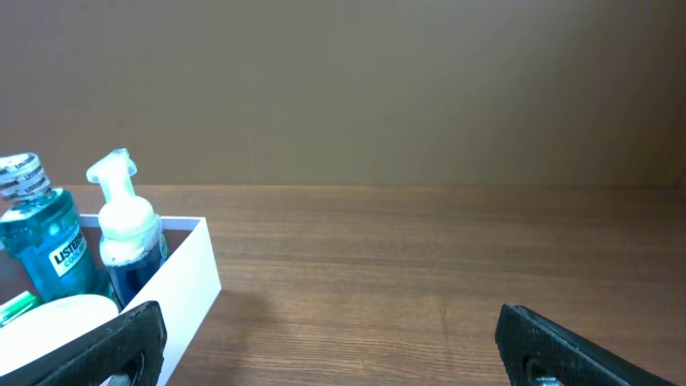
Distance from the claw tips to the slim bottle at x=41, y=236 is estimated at 0.32 m.
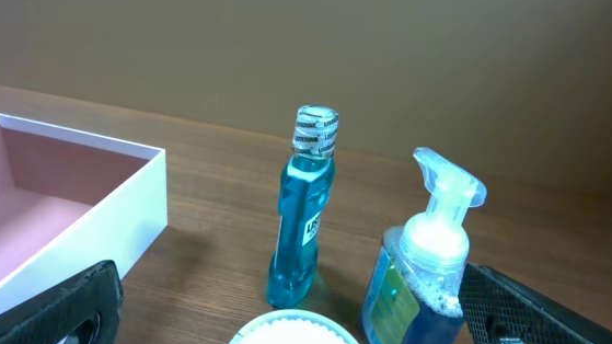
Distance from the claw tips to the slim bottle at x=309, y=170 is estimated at 0.17 m.
